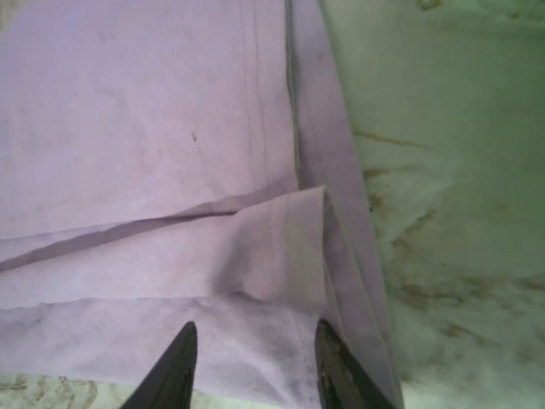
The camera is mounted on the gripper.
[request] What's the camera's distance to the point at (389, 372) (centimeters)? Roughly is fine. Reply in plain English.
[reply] From the viewpoint of this photo, the point at (389, 372) is 9 cm away.
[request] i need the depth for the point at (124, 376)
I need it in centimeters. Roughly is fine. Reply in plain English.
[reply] The point at (124, 376) appears at a camera distance of 13 cm.
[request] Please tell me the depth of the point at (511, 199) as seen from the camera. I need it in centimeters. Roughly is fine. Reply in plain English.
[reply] The estimated depth of the point at (511, 199) from the camera is 8 cm.
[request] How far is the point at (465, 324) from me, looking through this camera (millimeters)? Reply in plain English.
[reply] The point at (465, 324) appears at a camera distance of 85 mm.
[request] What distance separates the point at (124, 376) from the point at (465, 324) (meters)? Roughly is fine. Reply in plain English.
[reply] The real-world distance between the point at (124, 376) and the point at (465, 324) is approximately 0.17 m.
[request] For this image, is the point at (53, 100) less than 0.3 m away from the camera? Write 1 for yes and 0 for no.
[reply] 1
